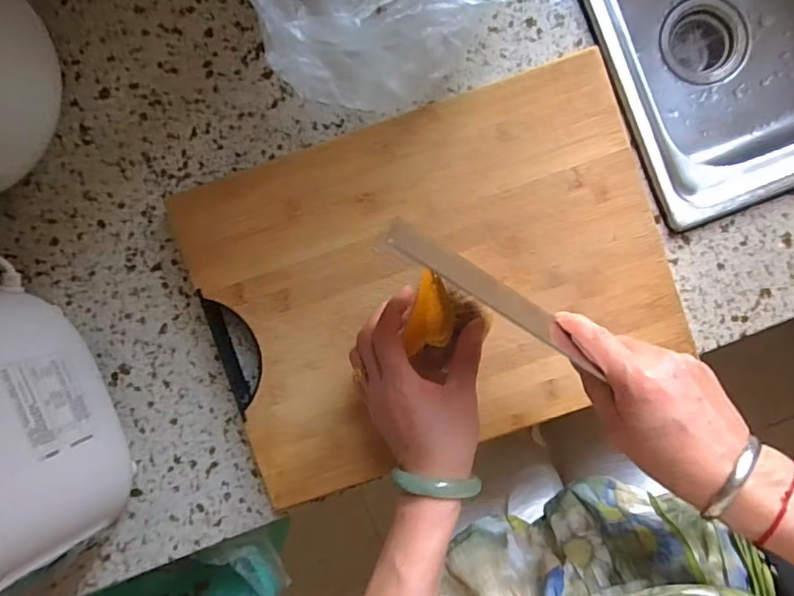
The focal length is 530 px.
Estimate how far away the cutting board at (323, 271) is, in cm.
47.2
